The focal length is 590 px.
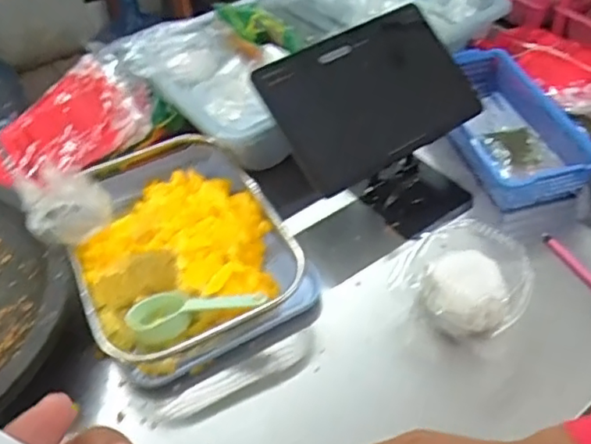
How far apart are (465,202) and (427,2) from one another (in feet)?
1.134

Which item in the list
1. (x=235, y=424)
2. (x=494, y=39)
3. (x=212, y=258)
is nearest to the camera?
(x=235, y=424)

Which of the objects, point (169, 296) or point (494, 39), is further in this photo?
point (494, 39)

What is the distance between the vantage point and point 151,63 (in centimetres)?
76.5

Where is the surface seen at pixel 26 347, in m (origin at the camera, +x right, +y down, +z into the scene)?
(-0.232, 0.108, 0.507)

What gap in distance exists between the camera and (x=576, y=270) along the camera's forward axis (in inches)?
24.53

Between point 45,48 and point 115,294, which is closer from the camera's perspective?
point 115,294

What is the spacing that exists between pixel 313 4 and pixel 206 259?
0.417 meters

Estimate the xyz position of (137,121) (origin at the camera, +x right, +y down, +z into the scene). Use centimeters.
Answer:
(-19.2, -12.1, 71.0)

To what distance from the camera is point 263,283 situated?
60.6cm

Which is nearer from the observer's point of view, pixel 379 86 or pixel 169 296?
pixel 169 296

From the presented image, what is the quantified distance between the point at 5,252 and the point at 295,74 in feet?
1.181

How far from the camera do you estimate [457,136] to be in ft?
2.491

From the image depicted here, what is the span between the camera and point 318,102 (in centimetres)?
66.5

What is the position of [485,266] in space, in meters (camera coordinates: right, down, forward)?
(0.191, 0.045, 0.590)

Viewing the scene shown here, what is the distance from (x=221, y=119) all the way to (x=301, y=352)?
279 mm

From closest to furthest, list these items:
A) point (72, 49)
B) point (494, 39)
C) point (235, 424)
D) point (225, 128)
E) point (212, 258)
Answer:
point (235, 424)
point (212, 258)
point (225, 128)
point (494, 39)
point (72, 49)

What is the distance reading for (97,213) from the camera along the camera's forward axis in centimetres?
65.6

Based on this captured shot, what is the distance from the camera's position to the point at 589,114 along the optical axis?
765 millimetres

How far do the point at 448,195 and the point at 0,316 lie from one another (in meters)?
0.511

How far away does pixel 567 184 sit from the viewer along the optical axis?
0.682 m

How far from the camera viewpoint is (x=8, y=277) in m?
0.589

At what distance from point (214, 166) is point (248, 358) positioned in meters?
0.284
